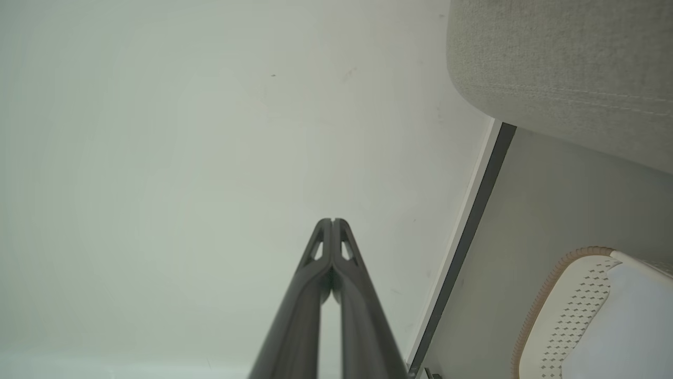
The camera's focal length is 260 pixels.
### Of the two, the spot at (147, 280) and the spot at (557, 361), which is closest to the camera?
the spot at (557, 361)

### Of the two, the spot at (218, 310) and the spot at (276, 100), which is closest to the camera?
the spot at (276, 100)

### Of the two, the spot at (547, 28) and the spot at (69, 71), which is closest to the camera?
the spot at (547, 28)

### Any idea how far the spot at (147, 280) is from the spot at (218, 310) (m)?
0.235 m

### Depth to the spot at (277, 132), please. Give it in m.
0.613 m

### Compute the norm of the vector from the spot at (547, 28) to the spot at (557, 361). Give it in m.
0.492 m

